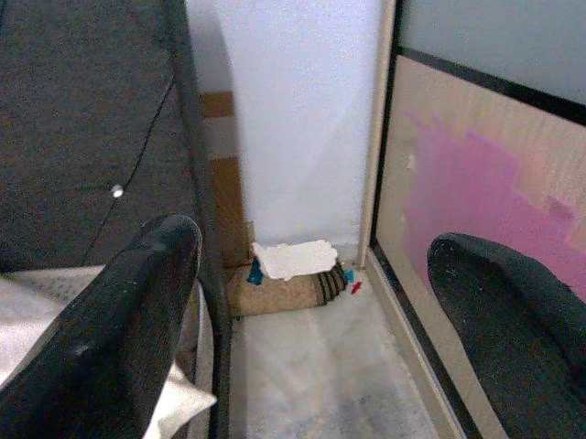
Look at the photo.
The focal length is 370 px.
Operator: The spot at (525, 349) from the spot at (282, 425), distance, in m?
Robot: 0.892
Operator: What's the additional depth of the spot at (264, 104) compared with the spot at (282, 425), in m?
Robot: 0.190
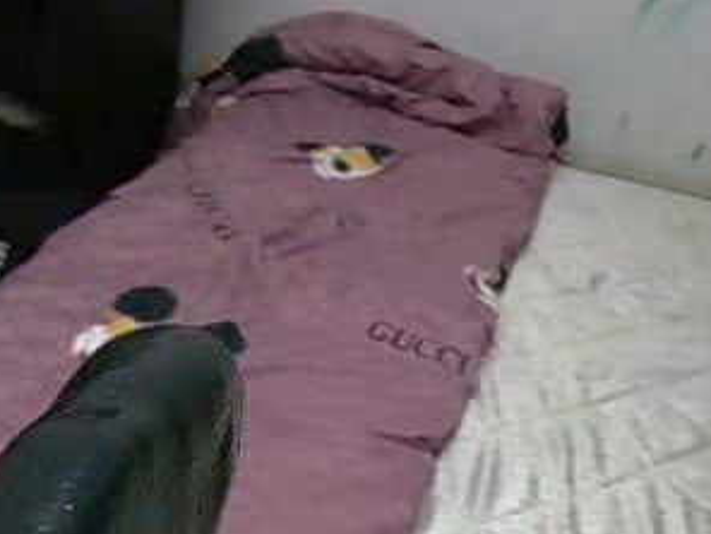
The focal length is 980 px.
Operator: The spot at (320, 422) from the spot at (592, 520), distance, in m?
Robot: 0.221
